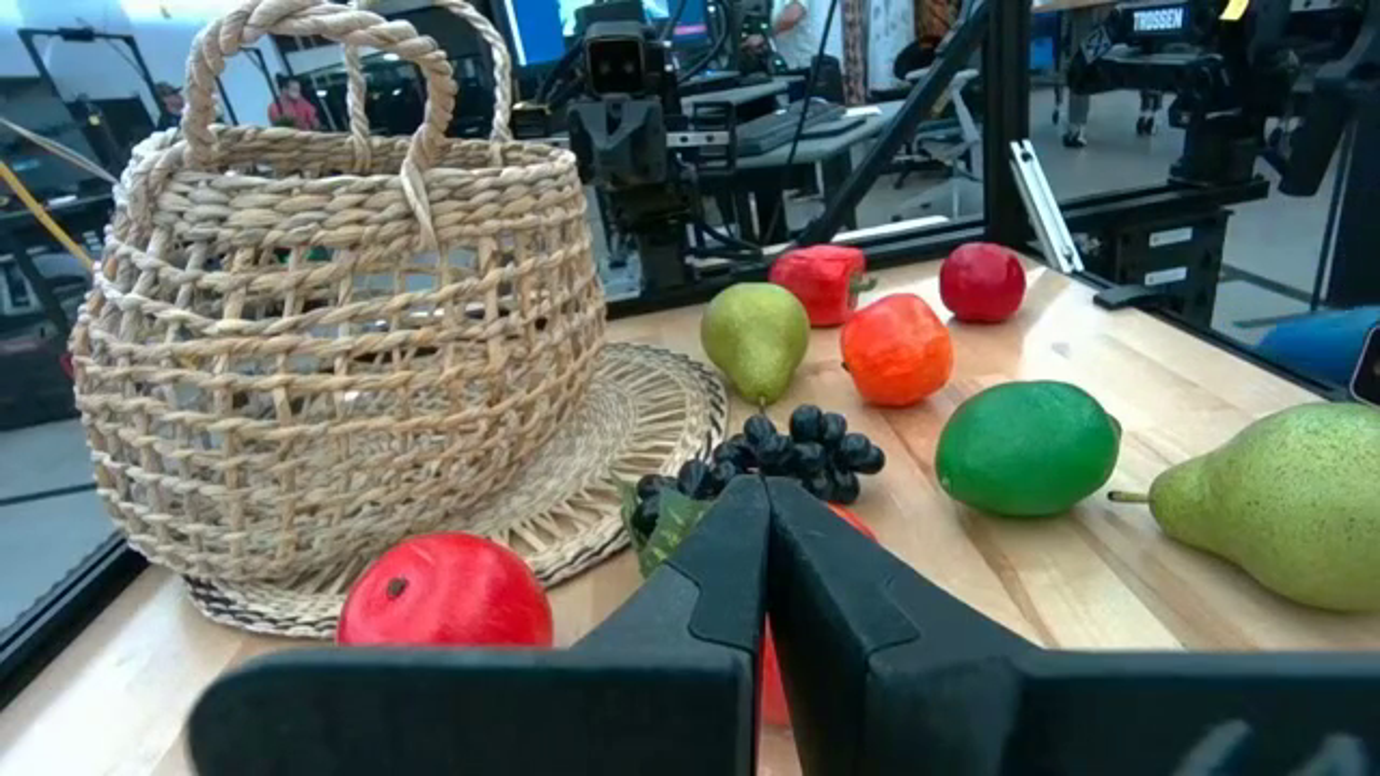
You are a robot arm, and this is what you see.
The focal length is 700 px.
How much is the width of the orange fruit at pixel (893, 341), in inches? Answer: about 2.5in
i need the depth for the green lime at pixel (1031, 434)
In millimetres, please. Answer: about 313mm
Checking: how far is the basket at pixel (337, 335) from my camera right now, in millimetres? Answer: about 328mm
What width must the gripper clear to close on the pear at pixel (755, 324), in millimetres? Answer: about 78mm
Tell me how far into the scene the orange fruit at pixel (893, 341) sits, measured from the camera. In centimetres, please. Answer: about 43.2cm
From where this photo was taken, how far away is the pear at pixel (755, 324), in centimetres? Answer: about 49.6cm
